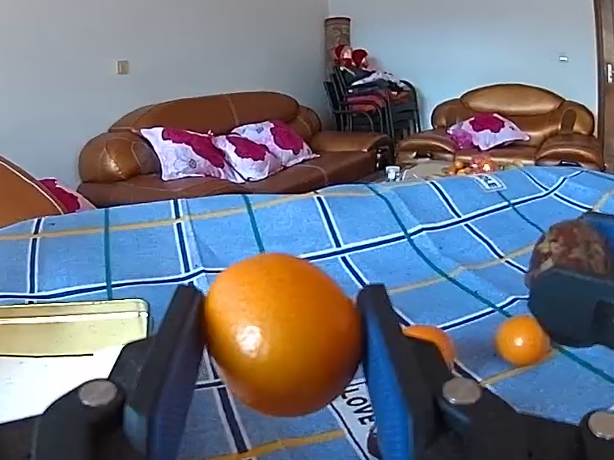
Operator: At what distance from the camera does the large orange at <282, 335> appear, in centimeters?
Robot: roughly 9.7 centimeters
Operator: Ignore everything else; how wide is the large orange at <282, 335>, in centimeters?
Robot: roughly 3.3 centimeters
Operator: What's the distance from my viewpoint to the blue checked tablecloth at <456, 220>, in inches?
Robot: roughly 21.1 inches
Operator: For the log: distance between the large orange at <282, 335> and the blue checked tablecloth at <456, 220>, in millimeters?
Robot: roughly 482 millimeters
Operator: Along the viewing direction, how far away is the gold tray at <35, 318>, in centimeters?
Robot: roughly 32.1 centimeters
